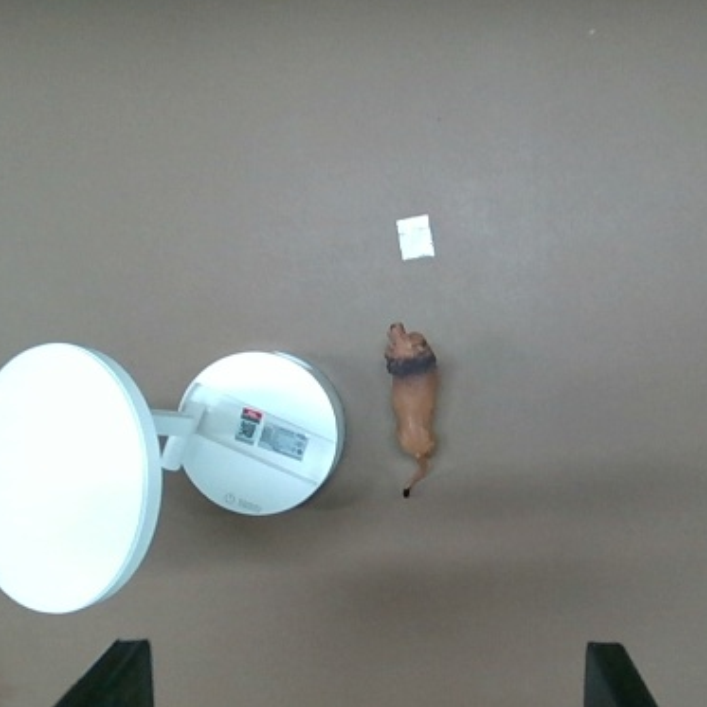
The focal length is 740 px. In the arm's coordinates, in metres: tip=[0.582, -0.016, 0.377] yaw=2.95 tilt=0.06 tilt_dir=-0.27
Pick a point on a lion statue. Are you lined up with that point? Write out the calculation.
Lion statue: at (416, 400)
Going straight down, the gripper lands at: (437, 422)
Gap right in the image ≈ -0.011 m
Gap up in the image ≈ 0.022 m
Image right, in the arm's axes = (cos(yaw), sin(yaw)) = (cos(2.95), sin(2.95)) = (-0.982, 0.190)
Image up, in the arm's axes = (-sin(yaw), cos(yaw)) = (-0.190, -0.982)
Move = gap right × image right + gap up × image up = -0.011 × (-0.982, 0.190) + 0.022 × (-0.190, -0.982) = (0.007, -0.024) m
Target = tip + move = (0.582, -0.016) + (0.007, -0.024) = (0.589, -0.040) m
Length of the move = √(0.007² + (-0.024)²) = 0.025 m
Lined up (within 0.02 m)? 0.025 ≥ 0.02, so no
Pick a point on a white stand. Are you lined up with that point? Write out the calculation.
White stand: at (256, 433)
Going straight down, the gripper lands at: (437, 422)
Gap right in the image ≈ -0.129 m
Gap up in the image ≈ -0.003 m
Image right, in the arm's axes = (cos(yaw), sin(yaw)) = (cos(2.95), sin(2.95)) = (-0.982, 0.190)
Image up, in the arm's axes = (-sin(yaw), cos(yaw)) = (-0.190, -0.982)
Move = gap right × image right + gap up × image up = -0.129 × (-0.982, 0.190) + (-0.003) × (-0.190, -0.982) = (0.127, -0.022) m
Target = tip + move = (0.582, -0.016) + (0.127, -0.022) = (0.709, -0.038) m
Length of the move = √(0.127² + (-0.022)²) = 0.129 m
Lined up (within 0.02 m)? 0.129 ≥ 0.02, so no
